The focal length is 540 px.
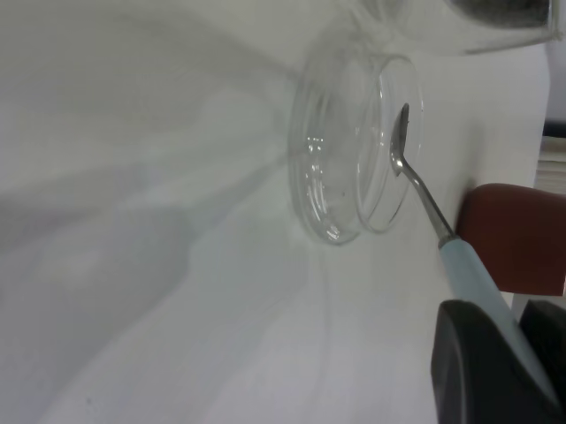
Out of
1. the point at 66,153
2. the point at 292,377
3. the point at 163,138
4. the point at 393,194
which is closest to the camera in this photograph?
the point at 66,153

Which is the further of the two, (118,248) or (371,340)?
(371,340)

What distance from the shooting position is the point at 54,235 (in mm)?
123

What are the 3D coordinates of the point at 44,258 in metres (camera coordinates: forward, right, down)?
(0.122, -0.054, 0.009)

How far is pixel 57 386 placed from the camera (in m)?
0.131

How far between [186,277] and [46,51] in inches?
3.01

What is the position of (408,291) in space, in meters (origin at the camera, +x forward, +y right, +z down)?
(0.372, 0.082, 0.051)

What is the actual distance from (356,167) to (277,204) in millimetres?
70

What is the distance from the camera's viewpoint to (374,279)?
31.0 centimetres

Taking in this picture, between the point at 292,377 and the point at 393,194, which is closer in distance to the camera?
the point at 292,377

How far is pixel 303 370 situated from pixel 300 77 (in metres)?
0.132

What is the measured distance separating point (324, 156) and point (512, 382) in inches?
6.10

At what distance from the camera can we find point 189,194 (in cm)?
16.0

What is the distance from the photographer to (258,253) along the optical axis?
0.653ft

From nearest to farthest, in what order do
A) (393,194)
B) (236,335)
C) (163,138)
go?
(163,138)
(236,335)
(393,194)

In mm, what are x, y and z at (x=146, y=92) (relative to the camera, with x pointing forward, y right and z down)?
(139, -36, -32)

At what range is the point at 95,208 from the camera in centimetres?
13.1

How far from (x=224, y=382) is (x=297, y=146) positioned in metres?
0.092

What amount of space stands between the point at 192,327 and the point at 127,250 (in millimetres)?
41

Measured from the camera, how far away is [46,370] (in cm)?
12.7

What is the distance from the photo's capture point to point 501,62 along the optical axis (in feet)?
1.689

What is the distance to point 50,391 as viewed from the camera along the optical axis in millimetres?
129

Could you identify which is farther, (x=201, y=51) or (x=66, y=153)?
(x=201, y=51)
